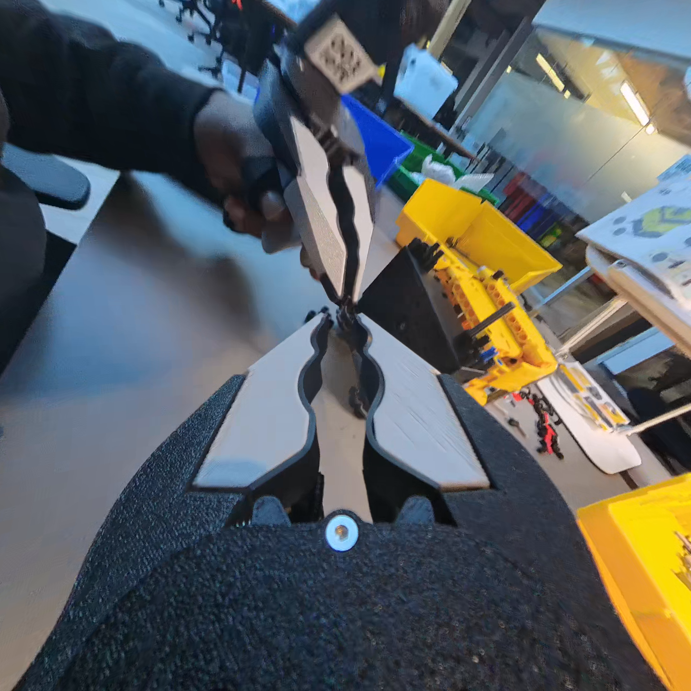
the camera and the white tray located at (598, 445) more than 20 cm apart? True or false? True.
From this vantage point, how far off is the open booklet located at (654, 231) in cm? 36.8
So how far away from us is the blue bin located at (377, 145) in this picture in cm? 62.6
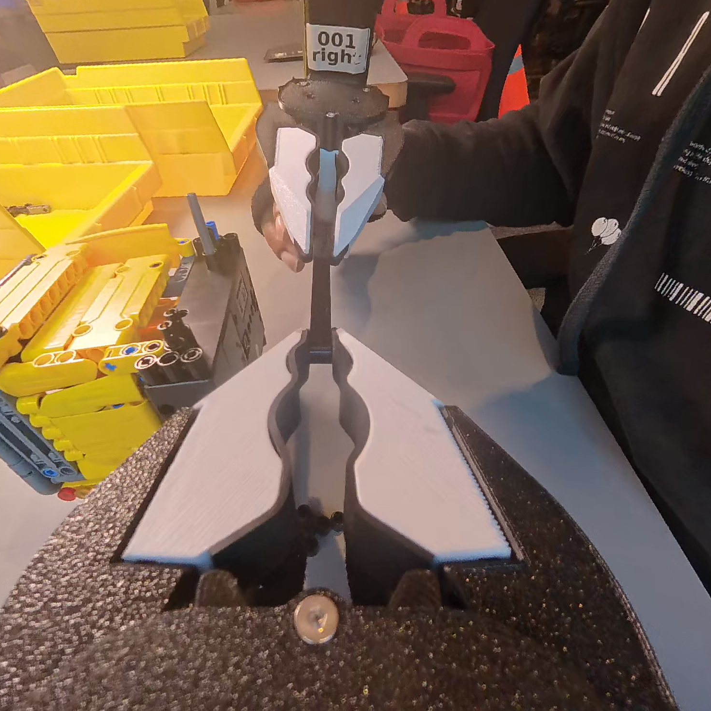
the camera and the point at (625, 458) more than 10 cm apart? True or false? True.
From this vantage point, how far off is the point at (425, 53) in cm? 87.6
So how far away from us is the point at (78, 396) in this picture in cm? 13.7
